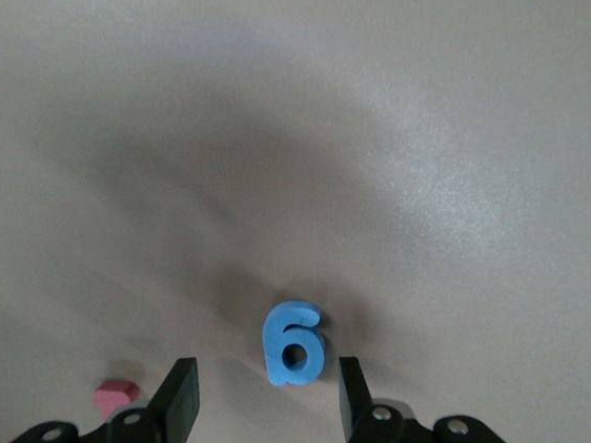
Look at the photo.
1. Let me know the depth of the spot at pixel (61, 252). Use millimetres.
165 millimetres.
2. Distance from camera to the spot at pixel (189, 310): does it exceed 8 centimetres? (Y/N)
Y.
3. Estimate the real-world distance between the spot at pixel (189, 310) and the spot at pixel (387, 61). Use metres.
0.122 metres.
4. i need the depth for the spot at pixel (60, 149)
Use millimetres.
158 millimetres.
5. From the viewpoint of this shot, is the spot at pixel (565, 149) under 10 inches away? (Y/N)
Y.
